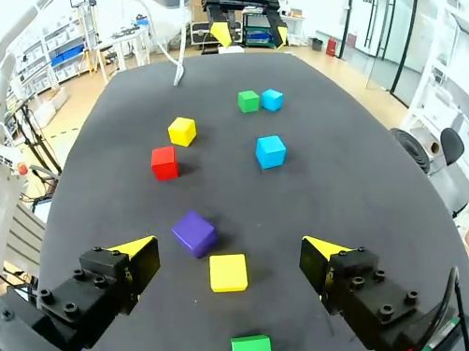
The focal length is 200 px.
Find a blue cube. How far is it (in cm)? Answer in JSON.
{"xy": [271, 149], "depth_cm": 24.8}
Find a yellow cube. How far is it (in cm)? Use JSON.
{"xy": [181, 131], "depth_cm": 27.0}
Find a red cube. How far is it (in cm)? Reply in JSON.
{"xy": [165, 168], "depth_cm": 23.4}
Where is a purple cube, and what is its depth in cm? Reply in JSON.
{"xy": [196, 233], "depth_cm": 17.0}
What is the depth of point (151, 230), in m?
0.200
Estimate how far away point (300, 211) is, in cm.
22.3
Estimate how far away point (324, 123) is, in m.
0.347
